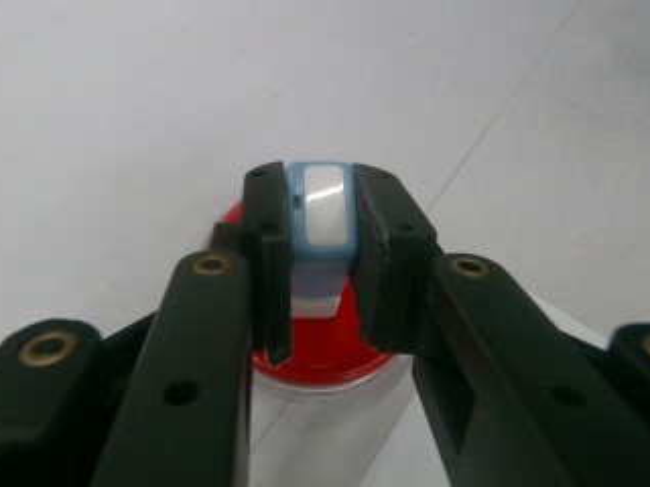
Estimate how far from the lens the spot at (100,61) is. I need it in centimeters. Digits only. 20.4
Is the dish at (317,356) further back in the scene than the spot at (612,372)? Yes.
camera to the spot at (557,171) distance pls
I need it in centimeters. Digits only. 19.6
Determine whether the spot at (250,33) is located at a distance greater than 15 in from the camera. No.
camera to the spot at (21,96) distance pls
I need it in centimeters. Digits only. 19.1
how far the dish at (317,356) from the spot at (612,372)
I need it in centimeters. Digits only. 8.5
